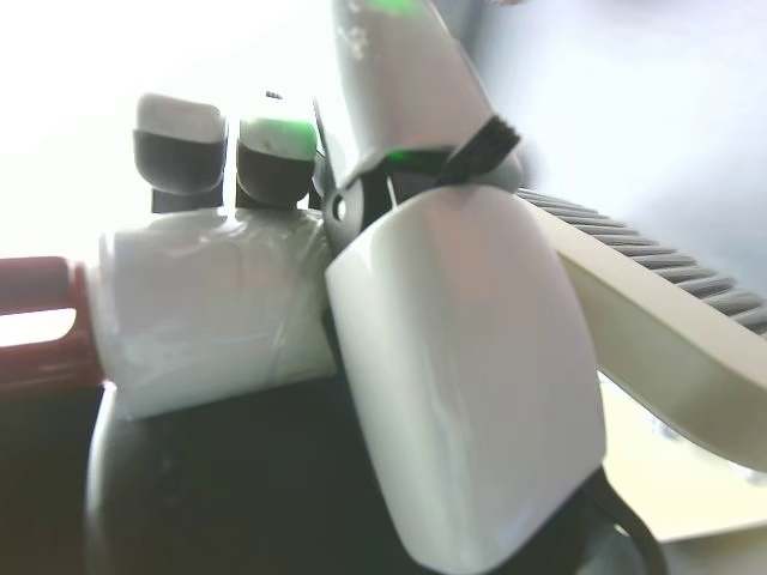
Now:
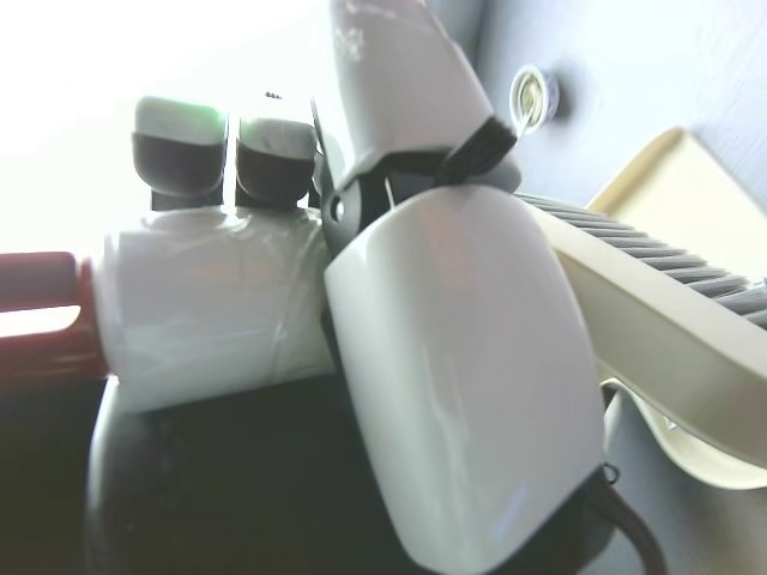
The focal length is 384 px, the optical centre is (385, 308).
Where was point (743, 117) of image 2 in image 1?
[656, 220]
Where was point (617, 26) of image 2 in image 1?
[557, 125]
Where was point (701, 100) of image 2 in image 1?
[623, 200]
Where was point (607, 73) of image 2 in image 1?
[547, 163]
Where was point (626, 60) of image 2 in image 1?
[563, 155]
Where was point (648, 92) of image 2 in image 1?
[581, 186]
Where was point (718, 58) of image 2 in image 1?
[637, 168]
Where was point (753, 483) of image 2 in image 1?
[666, 534]
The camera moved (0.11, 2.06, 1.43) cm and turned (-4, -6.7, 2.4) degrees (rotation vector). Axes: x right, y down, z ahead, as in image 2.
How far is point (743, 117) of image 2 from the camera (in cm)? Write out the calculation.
Match in image 1: (656, 220)
Lens distortion: too large to triangulate
Depth by eye ≈ 16.2 cm
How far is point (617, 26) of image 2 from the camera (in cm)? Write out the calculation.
Match in image 1: (557, 125)
Lens distortion: too large to triangulate
Depth by eye ≈ 20.6 cm
